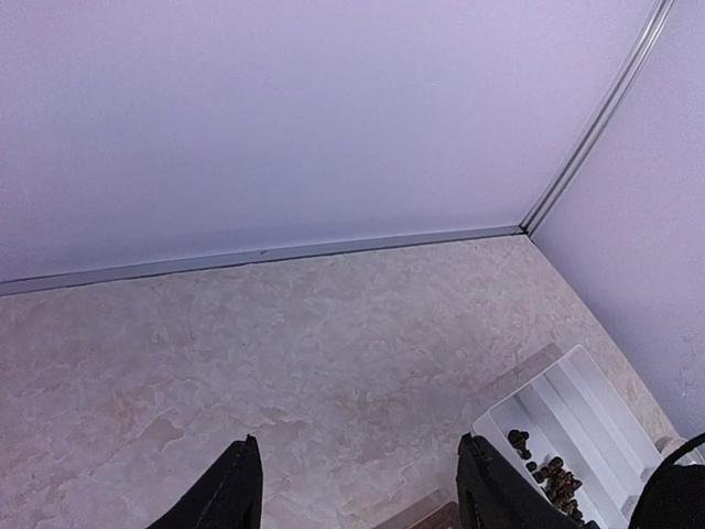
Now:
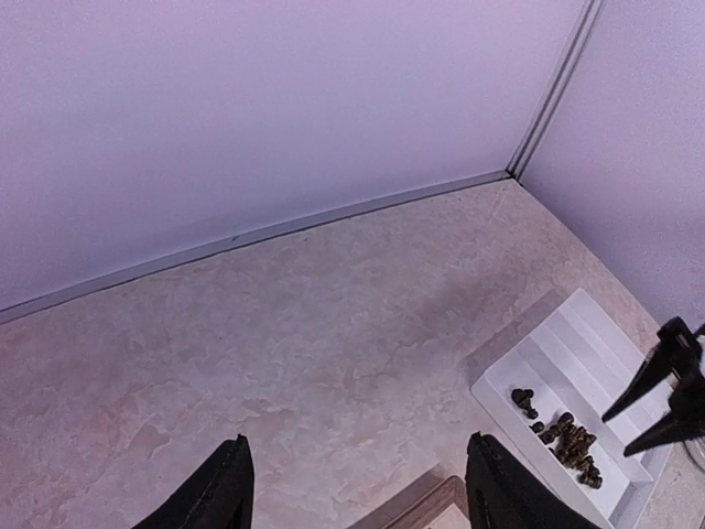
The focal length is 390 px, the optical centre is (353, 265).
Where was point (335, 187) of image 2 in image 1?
[364, 219]
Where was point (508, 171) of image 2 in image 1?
[521, 227]
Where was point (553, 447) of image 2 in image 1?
[543, 487]
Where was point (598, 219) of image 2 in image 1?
[601, 283]
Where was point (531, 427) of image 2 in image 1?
[526, 465]
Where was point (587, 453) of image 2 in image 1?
[573, 496]
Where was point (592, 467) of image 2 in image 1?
[575, 510]
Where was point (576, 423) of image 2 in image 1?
[565, 468]
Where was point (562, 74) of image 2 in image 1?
[585, 141]
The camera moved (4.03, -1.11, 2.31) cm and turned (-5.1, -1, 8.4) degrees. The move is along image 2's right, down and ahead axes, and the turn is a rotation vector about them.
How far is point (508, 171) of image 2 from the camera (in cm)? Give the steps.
In image 1: (521, 227)
Lens distortion: too large to triangulate
Depth by eye: about 83.8 cm
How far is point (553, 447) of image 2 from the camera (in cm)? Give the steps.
In image 1: (543, 487)
Lens distortion: too large to triangulate
Depth by eye: about 37.4 cm
